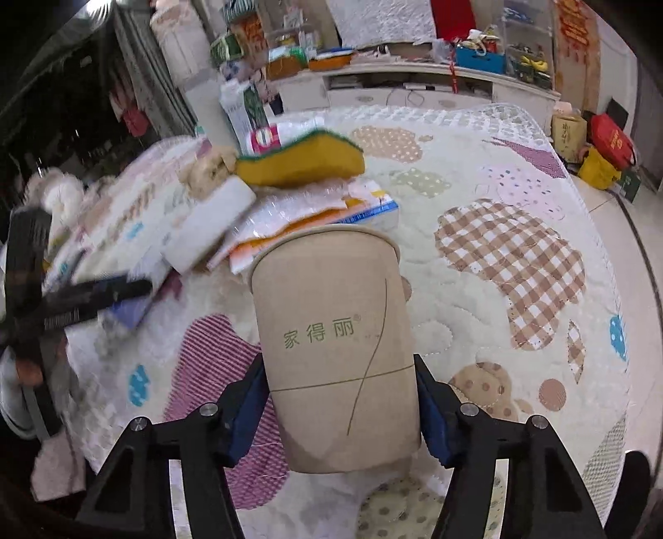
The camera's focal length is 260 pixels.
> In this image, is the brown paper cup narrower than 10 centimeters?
Yes
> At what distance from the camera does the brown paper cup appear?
About 9.2 centimeters
